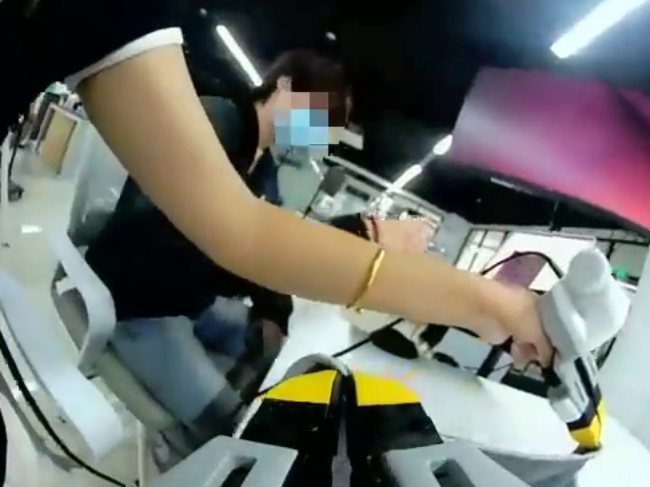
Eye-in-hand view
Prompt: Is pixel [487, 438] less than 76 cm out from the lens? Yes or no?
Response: Yes

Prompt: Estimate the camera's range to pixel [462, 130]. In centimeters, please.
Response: 76.3 cm

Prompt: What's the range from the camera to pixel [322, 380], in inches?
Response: 3.9 in

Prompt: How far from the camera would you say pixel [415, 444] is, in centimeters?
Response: 5.9 cm

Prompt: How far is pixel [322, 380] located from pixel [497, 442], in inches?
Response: 16.4 in

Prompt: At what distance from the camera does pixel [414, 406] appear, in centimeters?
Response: 8.0 cm

